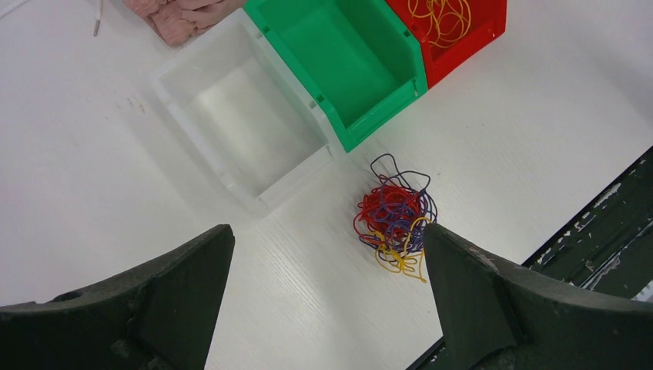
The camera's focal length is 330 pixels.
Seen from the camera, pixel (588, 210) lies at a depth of 414 mm.
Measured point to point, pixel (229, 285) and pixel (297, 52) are 294 mm apart.
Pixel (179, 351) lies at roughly 95 mm from the camera.
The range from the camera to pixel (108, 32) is 404 mm.
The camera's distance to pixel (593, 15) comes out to 429 mm.
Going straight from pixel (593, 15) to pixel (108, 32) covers 616 mm.
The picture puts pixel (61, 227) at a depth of 388 mm.
